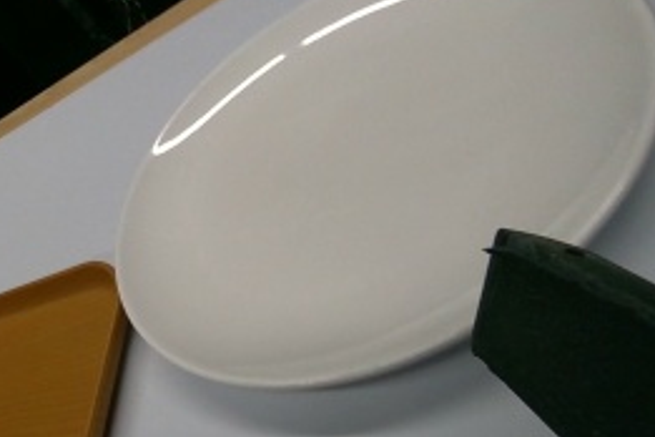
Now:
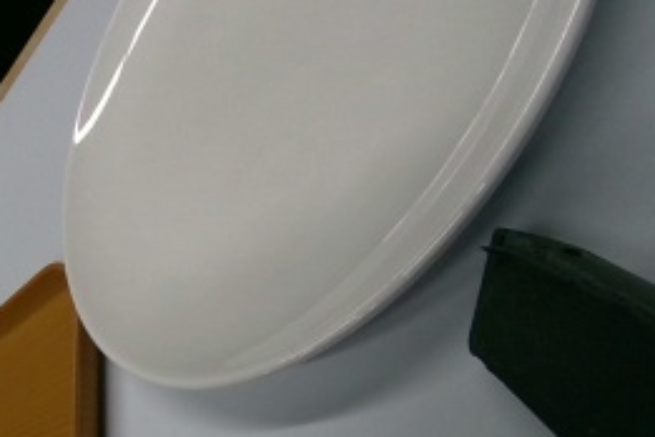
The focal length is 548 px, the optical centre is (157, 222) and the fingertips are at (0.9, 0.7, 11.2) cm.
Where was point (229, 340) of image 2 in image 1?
[278, 353]
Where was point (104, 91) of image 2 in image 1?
[186, 128]
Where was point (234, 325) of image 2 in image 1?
[283, 344]
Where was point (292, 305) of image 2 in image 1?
[342, 338]
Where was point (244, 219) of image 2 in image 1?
[304, 265]
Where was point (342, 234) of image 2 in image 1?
[399, 295]
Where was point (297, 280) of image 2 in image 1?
[350, 321]
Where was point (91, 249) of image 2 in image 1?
[147, 256]
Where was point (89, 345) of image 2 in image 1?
[121, 336]
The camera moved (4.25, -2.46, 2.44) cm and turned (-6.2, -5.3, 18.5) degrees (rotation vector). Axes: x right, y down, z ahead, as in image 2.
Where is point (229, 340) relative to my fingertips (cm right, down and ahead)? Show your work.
Same point in image 1: (278, 353)
Lens distortion: small
With the camera's turn undone = (278, 353) rotated by (6.2, 5.3, -18.5) degrees = (356, 242)
Parallax in x = 356 − 229 = 127 px
Pixels from centre = 356 − 157 = 199 px
Depth = (focal length × move right − pixels from centre × move ahead) ÷ parallax = (548 × 4.25 − 199 × 2.44) ÷ 127 = (2329 − 485.56) ÷ 127 = 1843.44 ÷ 127 = 14.5 cm
Right of the camera = (x − centre x) × depth ÷ focal length = (229 − 157) × 14.5 ÷ 548 = 1.9 cm
Down from the camera = (y − centre y) × depth ÷ focal length = (340 − 222) × 14.5 ÷ 548 = 3.1 cm
From the fingertips = (right, down, depth) − fingertips = (1.9, 3.1, 14.5) − (0.9, 0.7, 11.2) = (1.0, 2.4, 3.3) cm
Between the fingers? no
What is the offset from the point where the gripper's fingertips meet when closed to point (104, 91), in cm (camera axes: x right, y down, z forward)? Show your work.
Same point in image 1: (186, 128)
Lens distortion: small
With the camera's turn undone = (186, 128) rotated by (6.2, 5.3, -18.5) degrees = (196, 53)
Parallax in x = 196 − 104 = 92 px
Pixels from centre = 196 − 157 = 39 px
Depth = (focal length × move right − pixels from centre × move ahead) ÷ parallax = (548 × 4.25 − 39 × 2.44) ÷ 92 = (2329 − 95.16) ÷ 92 = 2233.84 ÷ 92 = 24.3 cm
Right of the camera = (x − centre x) × depth ÷ focal length = (104 − 157) × 24.3 ÷ 548 = -2.4 cm
Down from the camera = (y − centre y) × depth ÷ focal length = (91 − 222) × 24.3 ÷ 548 = -5.8 cm
From the fingertips = (right, down, depth) − fingertips = (-2.4, -5.8, 24.3) − (0.9, 0.7, 11.2) = (-3.3, -6.5, 13.1) cm
Between the fingers? no
